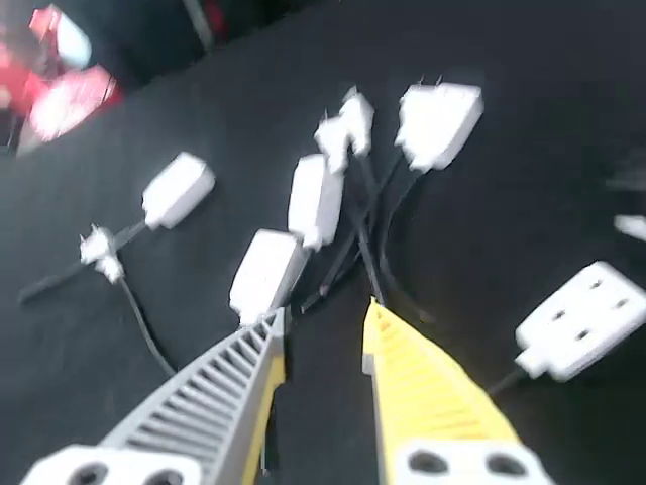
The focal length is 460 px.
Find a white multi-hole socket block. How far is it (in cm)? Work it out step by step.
Position in the image: (581, 318)
Edges: (523, 368), (631, 282)
Size in pixels = √((631 - 523)² + (368 - 282)²) = 138 px
True size ≈ 6.0 cm
Depth = focal length × true size / size in pixels = 460 × 6.0 / 138 = 20.0 cm
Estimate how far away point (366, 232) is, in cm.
27.9
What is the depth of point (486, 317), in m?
0.24
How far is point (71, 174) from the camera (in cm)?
41.7
